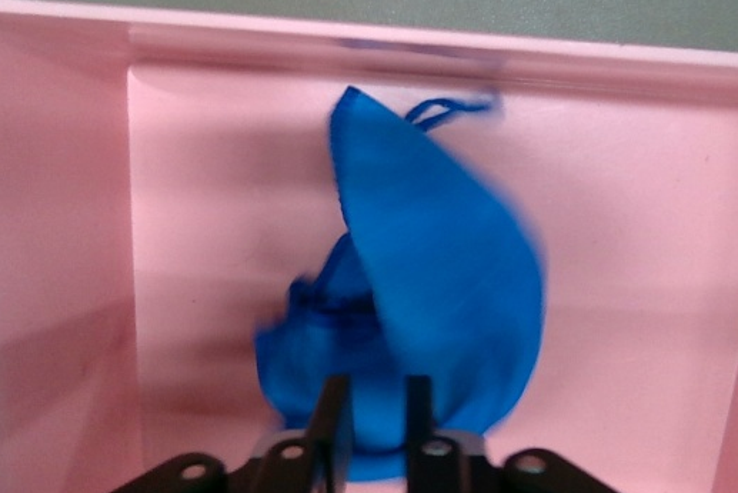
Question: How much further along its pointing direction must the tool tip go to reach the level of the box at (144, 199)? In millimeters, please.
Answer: 103 millimeters

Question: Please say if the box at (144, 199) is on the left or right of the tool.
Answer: left

